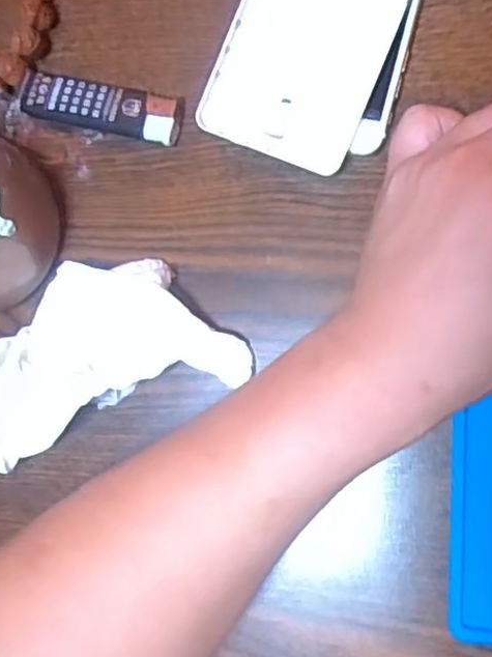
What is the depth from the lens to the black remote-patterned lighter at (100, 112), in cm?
33.5
